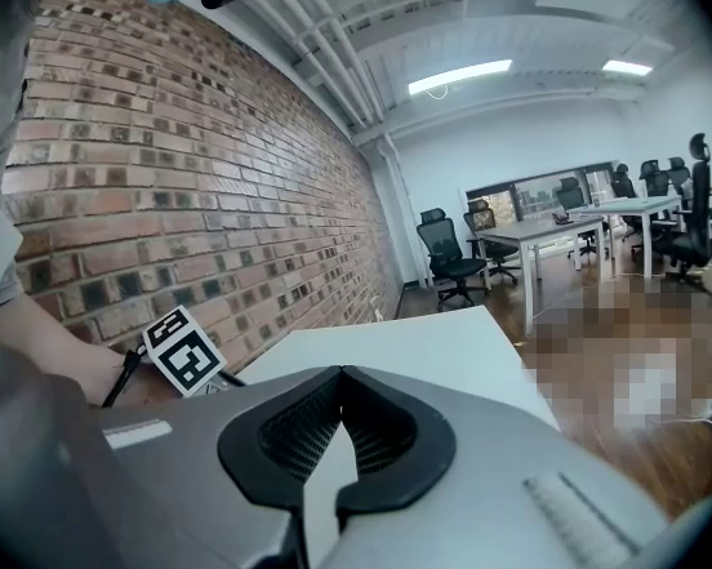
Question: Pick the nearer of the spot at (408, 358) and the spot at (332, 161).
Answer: The spot at (408, 358).

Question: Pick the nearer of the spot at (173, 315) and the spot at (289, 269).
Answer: The spot at (173, 315).

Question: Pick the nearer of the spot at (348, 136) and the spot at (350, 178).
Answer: The spot at (350, 178).

